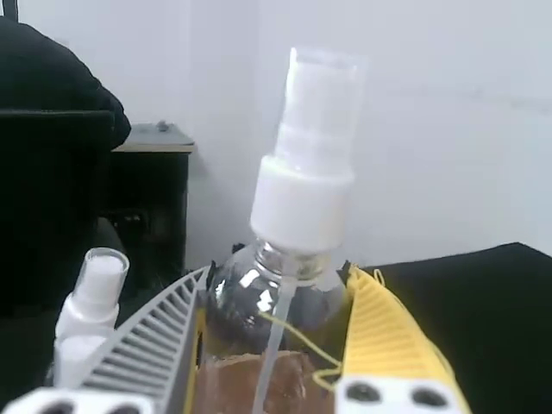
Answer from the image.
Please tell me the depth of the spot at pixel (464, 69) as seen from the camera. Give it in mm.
677 millimetres

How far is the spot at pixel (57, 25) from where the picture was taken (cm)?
156.6 centimetres

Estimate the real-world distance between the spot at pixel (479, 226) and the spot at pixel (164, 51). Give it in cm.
141.1 centimetres

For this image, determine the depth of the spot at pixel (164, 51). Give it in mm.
1641 millimetres

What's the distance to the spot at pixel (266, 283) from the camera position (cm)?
10.5 centimetres

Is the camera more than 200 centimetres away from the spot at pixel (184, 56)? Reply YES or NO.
NO

